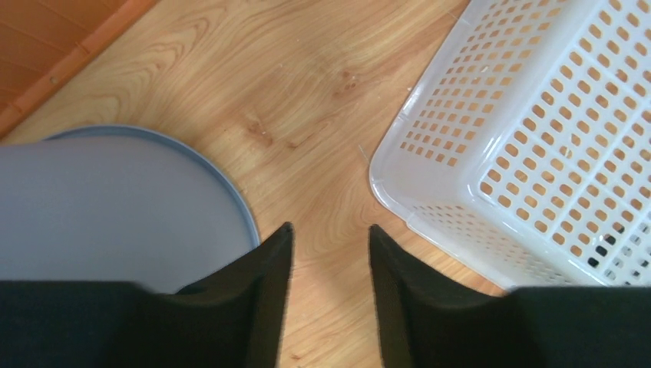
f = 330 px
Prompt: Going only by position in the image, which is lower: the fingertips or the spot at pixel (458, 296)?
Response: The spot at pixel (458, 296).

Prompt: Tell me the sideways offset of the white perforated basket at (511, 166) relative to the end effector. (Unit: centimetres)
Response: Right by 11.2 centimetres.

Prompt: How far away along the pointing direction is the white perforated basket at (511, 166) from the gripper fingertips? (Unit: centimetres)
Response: ~6.2 centimetres.

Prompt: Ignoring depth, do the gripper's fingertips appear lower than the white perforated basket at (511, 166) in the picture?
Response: Yes.

